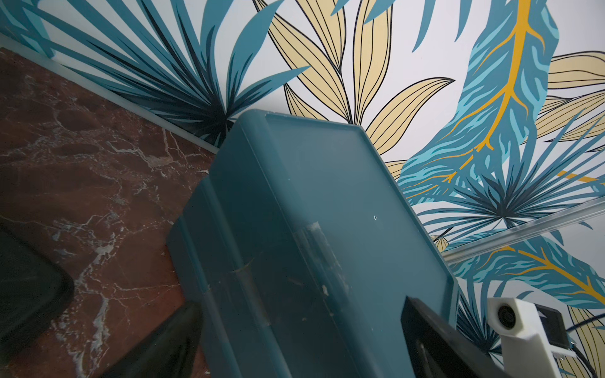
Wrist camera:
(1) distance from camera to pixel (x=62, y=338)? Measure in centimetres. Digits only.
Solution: 18.7
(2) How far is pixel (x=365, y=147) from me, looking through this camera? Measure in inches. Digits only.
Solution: 10.1
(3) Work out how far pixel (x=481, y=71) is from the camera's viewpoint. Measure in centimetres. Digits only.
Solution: 33.6
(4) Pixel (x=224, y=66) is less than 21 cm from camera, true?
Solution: no
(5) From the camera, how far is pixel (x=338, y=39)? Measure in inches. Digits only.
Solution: 11.8
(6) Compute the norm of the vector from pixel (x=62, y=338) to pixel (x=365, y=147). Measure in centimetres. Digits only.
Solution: 34.2
